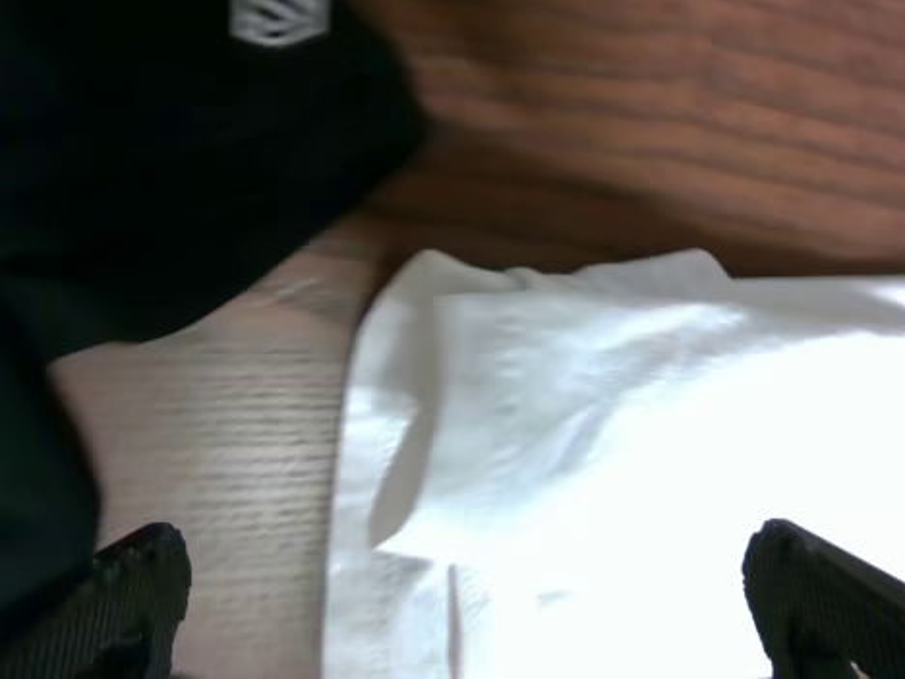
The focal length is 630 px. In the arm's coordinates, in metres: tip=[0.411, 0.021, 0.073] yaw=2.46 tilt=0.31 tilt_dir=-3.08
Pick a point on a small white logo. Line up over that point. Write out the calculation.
Small white logo: at (281, 10)
Going straight down, the gripper lands at: (396, 383)
Error right in the image ≈ -0.024 m
Error up in the image ≈ 0.089 m
Image right, in the arm's axes = (cos(yaw), sin(yaw)) = (cos(2.46), sin(2.46)) = (-0.777, 0.630)
Image up, in the arm's axes = (-sin(yaw), cos(yaw)) = (-0.630, -0.777)
Move = error right · image right + error up · image up = -0.024 · (-0.777, 0.630) + 0.089 · (-0.630, -0.777) = (-0.037, -0.084) m
Goal = tip + move = (0.411, 0.021) + (-0.037, -0.084) = (0.374, -0.063) m
Distance to move = √((-0.037)² + (-0.084)²) = 0.092 m
Lined up before the move (within 0.02 m)? 0.092 ≥ 0.02, so no
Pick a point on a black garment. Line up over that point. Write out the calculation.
Black garment: at (105, 155)
Going straight down, the gripper lands at: (396, 383)
Error right in the image ≈ -0.062 m
Error up in the image ≈ 0.059 m
Image right, in the arm's axes = (cos(yaw), sin(yaw)) = (cos(2.46), sin(2.46)) = (-0.777, 0.630)
Image up, in the arm's axes = (-sin(yaw), cos(yaw)) = (-0.630, -0.777)
Move = error right · image right + error up · image up = -0.062 · (-0.777, 0.630) + 0.059 · (-0.630, -0.777) = (0.011, -0.085) m
Goal = tip + move = (0.411, 0.021) + (0.011, -0.085) = (0.422, -0.064) m
Distance to move = √(0.011² + (-0.085)²) = 0.086 m
Lined up before the move (within 0.02 m)? 0.086 ≥ 0.02, so no
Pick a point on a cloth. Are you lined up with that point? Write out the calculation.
Cloth: at (612, 407)
Going straight down, the gripper lands at: (396, 383)
Error right in the image ≈ 0.054 m
Error up in the image ≈ -0.003 m
Image right, in the arm's axes = (cos(yaw), sin(yaw)) = (cos(2.46), sin(2.46)) = (-0.777, 0.630)
Image up, in the arm's axes = (-sin(yaw), cos(yaw)) = (-0.630, -0.777)
Move = error right · image right + error up · image up = 0.054 · (-0.777, 0.630) + (-0.003) · (-0.630, -0.777) = (-0.040, 0.036) m
Goal = tip + move = (0.411, 0.021) + (-0.040, 0.036) = (0.371, 0.057) m
Distance to move = √((-0.040)² + 0.036²) = 0.054 m
Lined up (within 0.02 m)? 0.054 ≥ 0.02, so no
